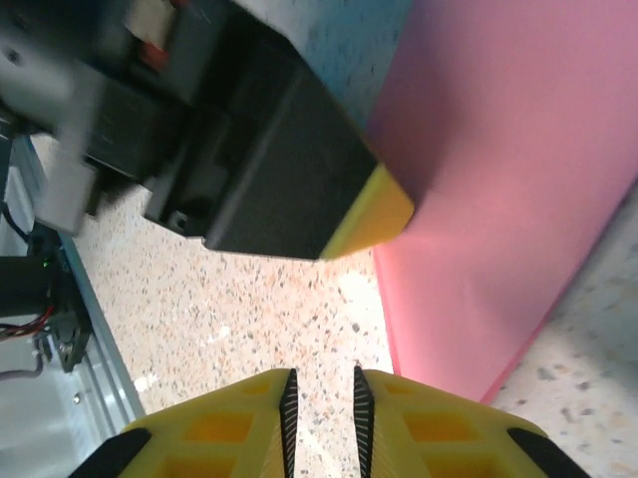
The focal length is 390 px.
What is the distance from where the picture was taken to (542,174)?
0.119 m

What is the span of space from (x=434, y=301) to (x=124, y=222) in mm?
274

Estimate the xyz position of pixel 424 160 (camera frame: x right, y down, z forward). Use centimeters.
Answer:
(3.9, -3.1, 14.5)

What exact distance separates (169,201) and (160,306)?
18.3cm

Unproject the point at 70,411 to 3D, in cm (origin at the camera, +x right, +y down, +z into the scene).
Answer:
(-25.3, 17.1, 39.1)

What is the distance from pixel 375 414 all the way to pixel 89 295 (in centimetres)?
38.3

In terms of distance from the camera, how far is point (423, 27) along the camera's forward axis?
14.6cm

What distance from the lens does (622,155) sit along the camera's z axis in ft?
0.347

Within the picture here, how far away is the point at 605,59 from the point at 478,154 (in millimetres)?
42

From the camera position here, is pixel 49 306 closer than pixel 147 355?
No

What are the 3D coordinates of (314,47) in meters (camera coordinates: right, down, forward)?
(-0.003, -0.092, 0.183)

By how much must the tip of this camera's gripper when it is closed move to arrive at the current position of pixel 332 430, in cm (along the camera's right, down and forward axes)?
(0.4, 4.8, 7.9)

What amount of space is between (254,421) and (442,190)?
10.4 centimetres

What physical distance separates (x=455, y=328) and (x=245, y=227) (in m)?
0.080

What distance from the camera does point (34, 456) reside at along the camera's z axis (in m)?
0.478

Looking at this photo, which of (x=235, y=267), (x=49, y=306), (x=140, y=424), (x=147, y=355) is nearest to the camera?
(x=140, y=424)

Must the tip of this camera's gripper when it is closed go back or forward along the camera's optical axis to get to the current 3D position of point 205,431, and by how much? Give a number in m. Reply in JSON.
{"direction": "back", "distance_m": 0.022}

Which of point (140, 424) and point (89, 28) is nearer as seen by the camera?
point (140, 424)

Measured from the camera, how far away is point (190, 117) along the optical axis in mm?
106

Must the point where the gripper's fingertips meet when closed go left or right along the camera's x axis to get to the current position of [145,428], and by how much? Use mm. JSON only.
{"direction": "left", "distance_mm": 30}

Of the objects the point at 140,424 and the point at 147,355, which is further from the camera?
the point at 147,355

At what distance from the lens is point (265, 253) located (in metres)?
0.119

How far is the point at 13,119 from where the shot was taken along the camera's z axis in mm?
117

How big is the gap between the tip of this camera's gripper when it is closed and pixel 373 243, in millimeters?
56

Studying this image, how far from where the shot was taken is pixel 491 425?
63 millimetres

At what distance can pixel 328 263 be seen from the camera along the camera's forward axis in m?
0.175

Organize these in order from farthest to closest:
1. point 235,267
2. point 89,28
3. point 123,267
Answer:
point 123,267 → point 235,267 → point 89,28
